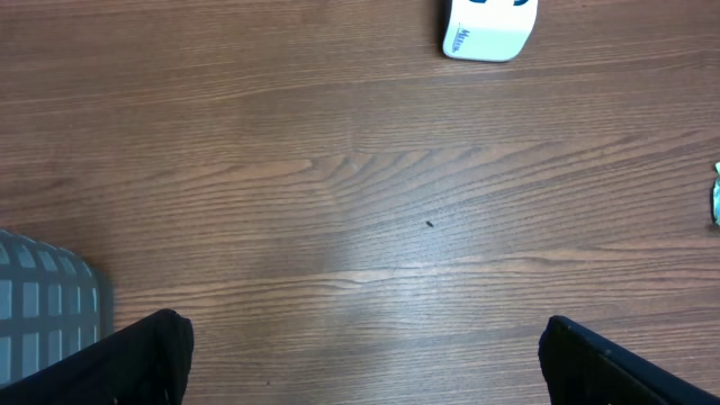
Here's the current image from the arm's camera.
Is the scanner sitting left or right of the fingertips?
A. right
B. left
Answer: A.
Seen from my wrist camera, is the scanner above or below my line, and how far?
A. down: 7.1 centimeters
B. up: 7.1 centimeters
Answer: B.
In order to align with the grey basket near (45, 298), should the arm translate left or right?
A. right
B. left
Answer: B.
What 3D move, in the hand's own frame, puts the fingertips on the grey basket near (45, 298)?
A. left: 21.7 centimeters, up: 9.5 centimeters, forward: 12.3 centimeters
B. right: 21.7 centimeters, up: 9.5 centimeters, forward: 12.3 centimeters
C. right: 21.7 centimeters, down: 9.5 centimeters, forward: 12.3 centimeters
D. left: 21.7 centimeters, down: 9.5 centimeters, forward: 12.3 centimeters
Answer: D.
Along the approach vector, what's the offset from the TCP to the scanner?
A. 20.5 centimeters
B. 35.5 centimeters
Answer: B.
